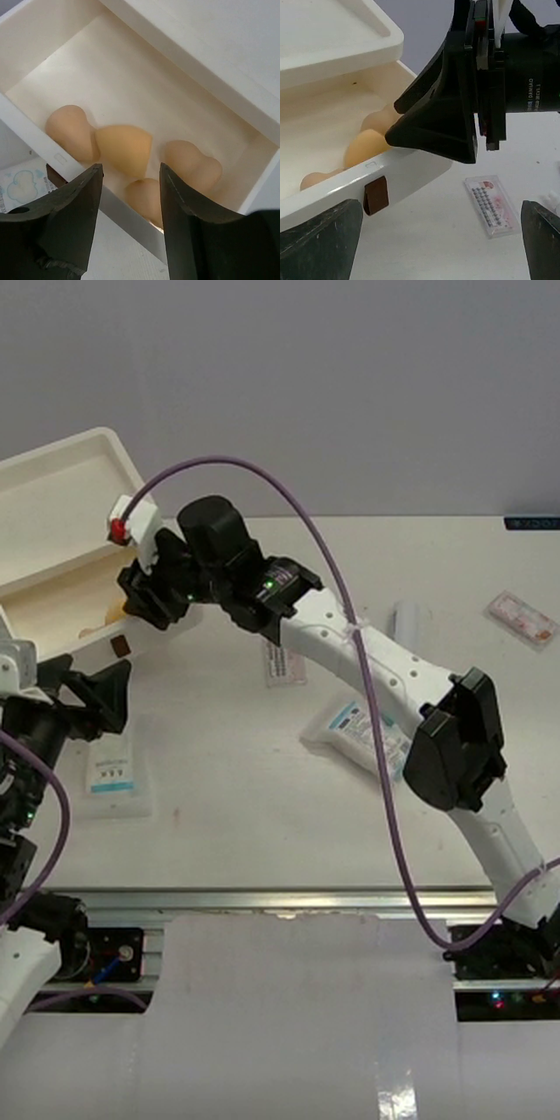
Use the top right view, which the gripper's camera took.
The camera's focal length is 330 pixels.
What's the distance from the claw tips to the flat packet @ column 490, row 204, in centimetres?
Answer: Something like 42.8 cm.
